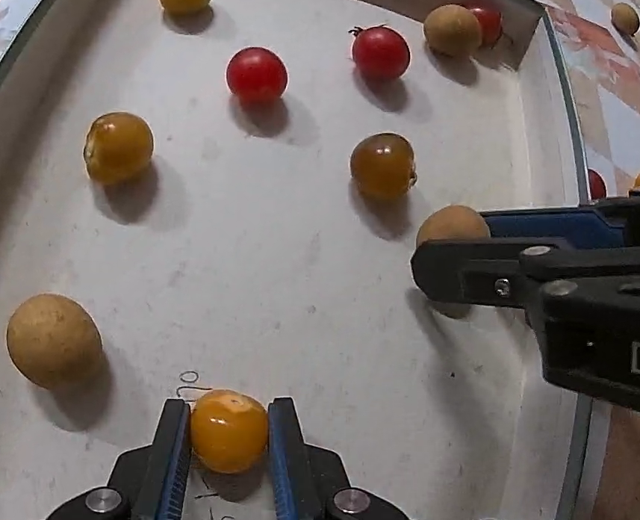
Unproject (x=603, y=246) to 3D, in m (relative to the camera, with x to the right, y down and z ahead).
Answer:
(0.089, -0.006, 0.124)

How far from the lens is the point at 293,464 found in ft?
0.30

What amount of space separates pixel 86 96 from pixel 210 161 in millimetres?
56

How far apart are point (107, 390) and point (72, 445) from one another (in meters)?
0.02

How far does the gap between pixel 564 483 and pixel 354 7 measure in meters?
0.21

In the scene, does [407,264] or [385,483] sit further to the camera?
[407,264]

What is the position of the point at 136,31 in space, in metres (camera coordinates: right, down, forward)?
(-0.071, -0.097, 0.163)

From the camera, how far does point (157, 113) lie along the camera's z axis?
0.15 m

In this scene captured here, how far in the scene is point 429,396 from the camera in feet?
0.48

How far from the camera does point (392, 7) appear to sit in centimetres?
20.4

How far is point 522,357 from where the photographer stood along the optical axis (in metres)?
0.16

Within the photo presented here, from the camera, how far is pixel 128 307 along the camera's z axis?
12.8 cm

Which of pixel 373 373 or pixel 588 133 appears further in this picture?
pixel 588 133

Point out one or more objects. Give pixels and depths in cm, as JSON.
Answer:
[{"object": "white tray", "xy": [554, 142], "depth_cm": 18.0}, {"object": "small orange fruit", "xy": [228, 432], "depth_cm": 10.9}]

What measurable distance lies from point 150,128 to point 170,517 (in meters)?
0.11

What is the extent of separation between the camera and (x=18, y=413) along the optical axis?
0.360ft

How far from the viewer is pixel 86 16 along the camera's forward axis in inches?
6.14

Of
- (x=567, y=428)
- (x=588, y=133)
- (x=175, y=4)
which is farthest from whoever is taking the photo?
(x=588, y=133)
